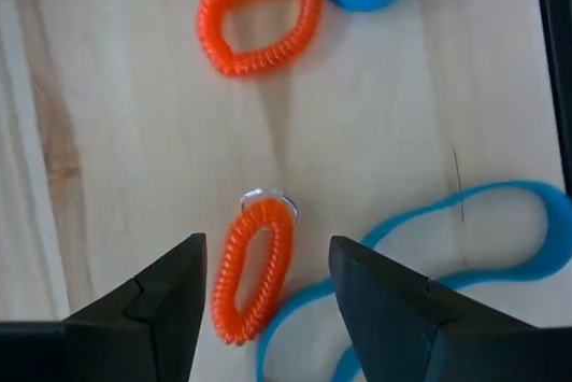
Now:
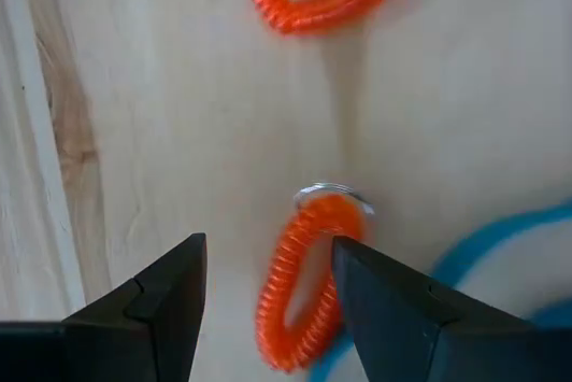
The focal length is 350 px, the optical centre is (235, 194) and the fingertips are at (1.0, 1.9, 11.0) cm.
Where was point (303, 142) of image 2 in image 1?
[245, 157]
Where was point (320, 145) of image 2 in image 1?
[258, 160]
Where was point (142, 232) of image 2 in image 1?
[118, 235]
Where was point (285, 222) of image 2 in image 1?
[233, 220]
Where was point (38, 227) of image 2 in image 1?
[26, 234]
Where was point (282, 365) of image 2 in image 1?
[235, 339]
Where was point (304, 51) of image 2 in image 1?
[245, 90]
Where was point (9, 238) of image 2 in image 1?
[0, 244]
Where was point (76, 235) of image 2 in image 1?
[61, 240]
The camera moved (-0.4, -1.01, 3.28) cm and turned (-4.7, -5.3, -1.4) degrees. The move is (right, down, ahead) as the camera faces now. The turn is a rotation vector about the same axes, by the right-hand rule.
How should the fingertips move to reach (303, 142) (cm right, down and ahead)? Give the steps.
Same point in image 1: (245, 157)
Lens distortion: small
Corrected for the turn = (245, 157) rotated by (4.7, 5.3, 1.4) degrees = (279, 128)
Parallax in x = 279 - 303 = -24 px
Pixels from centre = 279 - 235 = 44 px
Depth = (focal length * move right - pixels from centre * move ahead) / parallax = (350 * (-0.4) - 44 * 3.28) / (-24) = (-140 - 144.32) / (-24) = -284.32 / (-24) = 11.8 cm
Right of the camera = (x - centre x) * depth / focal length = (303 - 235) * 11.8 / 350 = 2.3 cm
Down from the camera = (y - centre y) * depth / focal length = (142 - 194) * 11.8 / 350 = -1.8 cm
From the fingertips = (right, down, depth) - fingertips = (2.3, -1.8, 11.8) - (1.0, 1.9, 11.0) = (1.3, -3.7, 0.8) cm
If I closed now, would that point be between the fingertips? no
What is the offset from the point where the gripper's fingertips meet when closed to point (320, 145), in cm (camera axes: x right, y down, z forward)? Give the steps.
Same point in image 1: (258, 160)
Lens distortion: small
Corrected for the turn = (258, 160) rotated by (4.7, 5.3, 1.4) degrees = (292, 131)
Parallax in x = 292 - 320 = -28 px
Pixels from centre = 292 - 235 = 57 px
Depth = (focal length * move right - pixels from centre * move ahead) / parallax = (350 * (-0.4) - 57 * 3.28) / (-28) = (-140 - 186.96) / (-28) = -326.96 / (-28) = 11.7 cm
Right of the camera = (x - centre x) * depth / focal length = (320 - 235) * 11.7 / 350 = 2.8 cm
Down from the camera = (y - centre y) * depth / focal length = (145 - 194) * 11.7 / 350 = -1.6 cm
From the fingertips = (right, down, depth) - fingertips = (2.8, -1.6, 11.7) - (1.0, 1.9, 11.0) = (1.8, -3.5, 0.7) cm
If I closed now, would that point be between the fingertips? no
